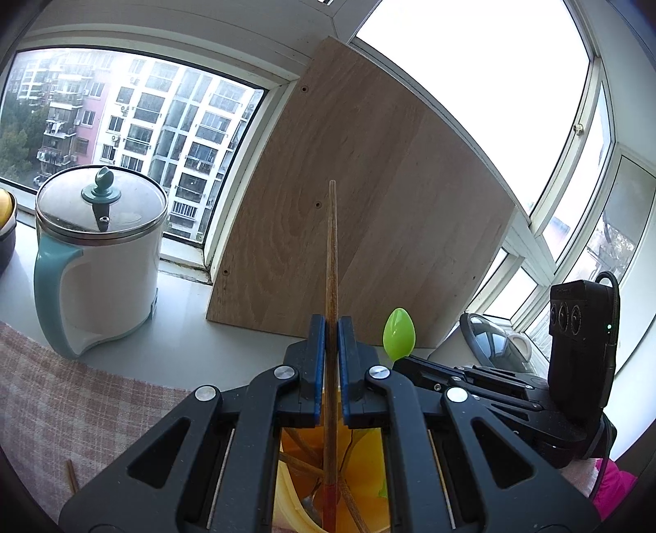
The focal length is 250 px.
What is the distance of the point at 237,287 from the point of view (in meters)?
0.323

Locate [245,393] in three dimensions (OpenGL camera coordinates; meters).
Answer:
(-0.026, -0.042, -0.067)

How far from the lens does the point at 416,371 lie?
0.523 feet

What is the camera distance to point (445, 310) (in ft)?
1.714

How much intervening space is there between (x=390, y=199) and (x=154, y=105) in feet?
1.287

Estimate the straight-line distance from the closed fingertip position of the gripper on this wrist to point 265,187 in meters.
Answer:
0.205

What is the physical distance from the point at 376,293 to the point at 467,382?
0.887 feet

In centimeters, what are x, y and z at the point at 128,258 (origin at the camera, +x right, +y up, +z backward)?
(-18.7, 0.0, -18.2)

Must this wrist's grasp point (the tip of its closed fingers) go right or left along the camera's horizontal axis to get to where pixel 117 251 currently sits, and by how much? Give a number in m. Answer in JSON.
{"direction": "left", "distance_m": 0.185}

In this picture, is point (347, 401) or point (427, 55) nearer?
point (347, 401)

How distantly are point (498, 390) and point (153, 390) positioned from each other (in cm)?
32.6

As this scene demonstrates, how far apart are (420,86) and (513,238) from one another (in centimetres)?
54.1

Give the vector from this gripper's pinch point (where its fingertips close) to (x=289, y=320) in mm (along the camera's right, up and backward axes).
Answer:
(-61, -60, -247)

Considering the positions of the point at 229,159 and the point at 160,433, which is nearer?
the point at 160,433

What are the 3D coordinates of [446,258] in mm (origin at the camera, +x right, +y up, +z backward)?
(224, 1, -446)

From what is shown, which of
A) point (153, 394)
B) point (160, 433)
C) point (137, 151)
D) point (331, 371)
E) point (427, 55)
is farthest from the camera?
point (427, 55)

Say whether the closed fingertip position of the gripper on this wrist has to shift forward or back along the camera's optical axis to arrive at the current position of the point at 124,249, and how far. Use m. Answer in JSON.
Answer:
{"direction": "forward", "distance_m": 0.041}

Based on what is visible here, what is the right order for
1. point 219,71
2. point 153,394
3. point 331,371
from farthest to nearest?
point 219,71, point 153,394, point 331,371

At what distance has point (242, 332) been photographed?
34.7 centimetres

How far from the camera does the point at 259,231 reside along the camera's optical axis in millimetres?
302

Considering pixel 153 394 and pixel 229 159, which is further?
pixel 229 159

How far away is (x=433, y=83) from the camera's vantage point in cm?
37.9

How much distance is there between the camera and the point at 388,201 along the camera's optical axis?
1.141ft

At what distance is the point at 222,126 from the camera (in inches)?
12.71

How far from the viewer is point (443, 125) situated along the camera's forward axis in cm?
32.2

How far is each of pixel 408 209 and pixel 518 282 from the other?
1.059m

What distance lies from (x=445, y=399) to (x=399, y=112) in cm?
33.8
